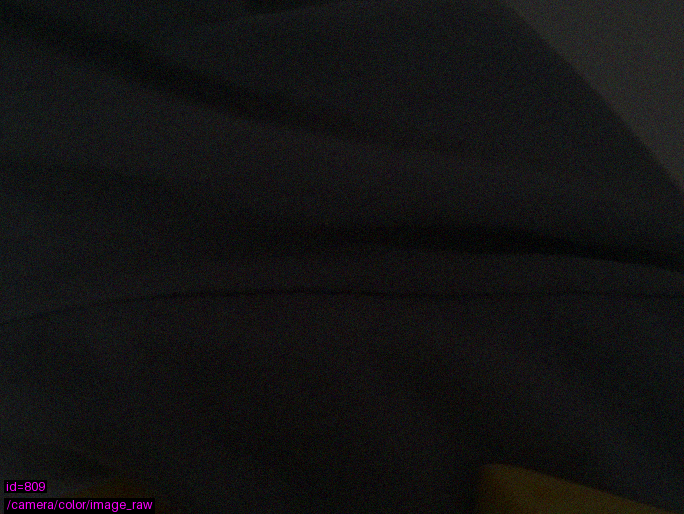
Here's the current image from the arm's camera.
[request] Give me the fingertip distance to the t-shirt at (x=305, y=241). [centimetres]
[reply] 4.8
